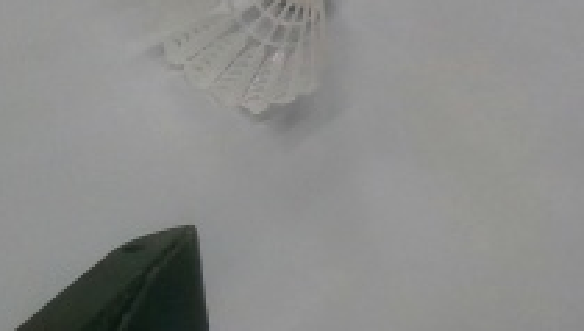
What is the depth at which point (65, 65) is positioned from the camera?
0.730 ft

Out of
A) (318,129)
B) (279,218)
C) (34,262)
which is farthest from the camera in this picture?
(318,129)

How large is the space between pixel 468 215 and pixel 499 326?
4.6 centimetres

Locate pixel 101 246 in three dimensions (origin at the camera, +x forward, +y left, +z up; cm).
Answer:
(19.3, 5.6, -2.5)

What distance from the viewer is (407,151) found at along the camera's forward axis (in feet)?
0.786

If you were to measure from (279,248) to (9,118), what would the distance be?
0.306ft

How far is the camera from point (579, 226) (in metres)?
0.242

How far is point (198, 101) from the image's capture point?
0.228 meters

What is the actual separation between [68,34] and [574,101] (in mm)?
219

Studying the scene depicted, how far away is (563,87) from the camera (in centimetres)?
28.2

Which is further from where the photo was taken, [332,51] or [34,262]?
[332,51]

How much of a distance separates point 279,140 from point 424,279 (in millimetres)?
74

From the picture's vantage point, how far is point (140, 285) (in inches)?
3.19

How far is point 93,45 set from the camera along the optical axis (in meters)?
0.229

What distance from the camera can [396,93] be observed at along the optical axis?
253 mm

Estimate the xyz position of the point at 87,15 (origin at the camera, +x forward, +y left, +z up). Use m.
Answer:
(0.235, 0.071, 0.053)

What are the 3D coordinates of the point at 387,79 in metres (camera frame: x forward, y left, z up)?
(0.256, -0.041, 0.036)

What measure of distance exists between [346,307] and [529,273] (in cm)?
7.9

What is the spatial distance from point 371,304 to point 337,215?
3.5 cm

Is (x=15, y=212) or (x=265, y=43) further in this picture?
(x=265, y=43)

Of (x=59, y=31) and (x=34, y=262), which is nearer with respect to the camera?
(x=34, y=262)

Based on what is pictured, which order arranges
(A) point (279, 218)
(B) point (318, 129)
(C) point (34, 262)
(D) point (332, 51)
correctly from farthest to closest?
1. (D) point (332, 51)
2. (B) point (318, 129)
3. (A) point (279, 218)
4. (C) point (34, 262)

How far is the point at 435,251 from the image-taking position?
0.719 feet
